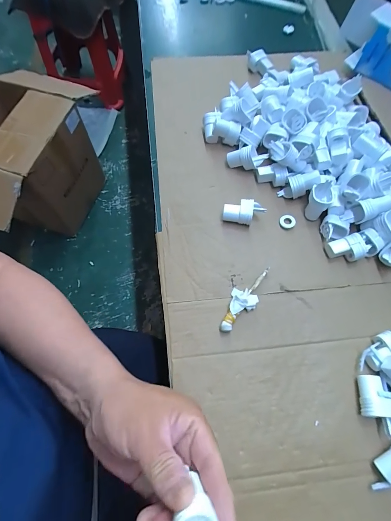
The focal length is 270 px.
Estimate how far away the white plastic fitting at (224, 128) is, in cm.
46.4
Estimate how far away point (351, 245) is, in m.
0.37
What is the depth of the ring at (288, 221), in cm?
41.1
